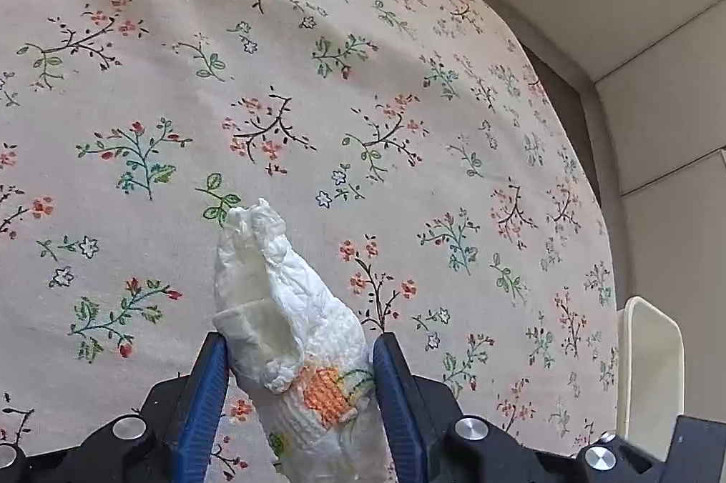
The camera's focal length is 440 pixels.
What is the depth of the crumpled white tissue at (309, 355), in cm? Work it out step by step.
Actual size ~ 3.6 cm
Endpoints: (241, 388), (362, 331)
Size in pixels = sqrt((362 - 241)**2 + (388 - 331)**2) = 134 px
Depth = focal length * actual size / size in pixels = 440 * 3.6 / 134 = 11.8 cm
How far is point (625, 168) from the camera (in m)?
0.848
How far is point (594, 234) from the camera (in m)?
0.376
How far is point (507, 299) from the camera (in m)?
0.289
